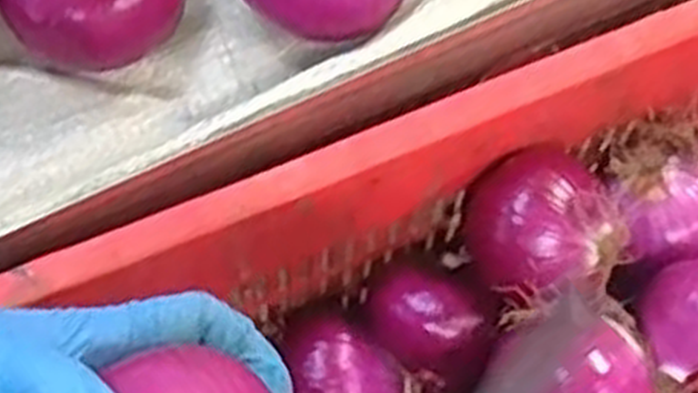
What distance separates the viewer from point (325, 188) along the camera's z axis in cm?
52.8

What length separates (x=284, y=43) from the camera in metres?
0.564

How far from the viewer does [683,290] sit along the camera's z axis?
0.565m

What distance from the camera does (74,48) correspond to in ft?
1.711

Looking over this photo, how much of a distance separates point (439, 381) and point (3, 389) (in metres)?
0.364

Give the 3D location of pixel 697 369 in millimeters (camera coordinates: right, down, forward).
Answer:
(171, 85, 552)

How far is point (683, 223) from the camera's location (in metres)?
0.609

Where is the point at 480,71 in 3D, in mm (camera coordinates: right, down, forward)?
(66, -63, 560)

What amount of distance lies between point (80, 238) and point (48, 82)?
0.300ft

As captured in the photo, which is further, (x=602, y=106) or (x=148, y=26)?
(x=602, y=106)

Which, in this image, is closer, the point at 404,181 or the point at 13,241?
the point at 13,241

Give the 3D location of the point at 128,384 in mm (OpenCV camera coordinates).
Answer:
(-66, 56, 319)

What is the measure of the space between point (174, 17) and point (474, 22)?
148 mm

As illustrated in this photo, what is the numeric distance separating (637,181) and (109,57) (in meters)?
0.286

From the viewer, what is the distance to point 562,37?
580mm

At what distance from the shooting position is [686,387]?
554mm

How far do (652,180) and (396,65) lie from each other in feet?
0.534

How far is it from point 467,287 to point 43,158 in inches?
9.10

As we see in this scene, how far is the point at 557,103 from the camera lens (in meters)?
0.560

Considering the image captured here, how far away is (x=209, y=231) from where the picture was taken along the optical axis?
513 millimetres

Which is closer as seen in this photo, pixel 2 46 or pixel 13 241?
pixel 13 241
